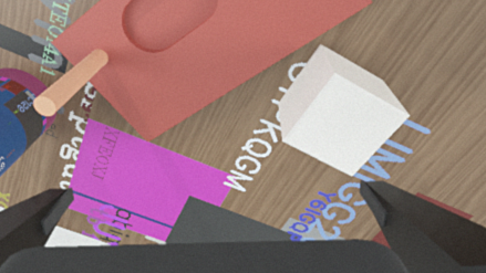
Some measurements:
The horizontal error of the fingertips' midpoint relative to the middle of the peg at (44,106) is 9.0 cm.
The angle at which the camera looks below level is 57°.
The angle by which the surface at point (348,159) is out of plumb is 90°.
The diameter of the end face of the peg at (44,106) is 1.1 cm.
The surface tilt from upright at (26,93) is 0°.
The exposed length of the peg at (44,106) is 6.9 cm.
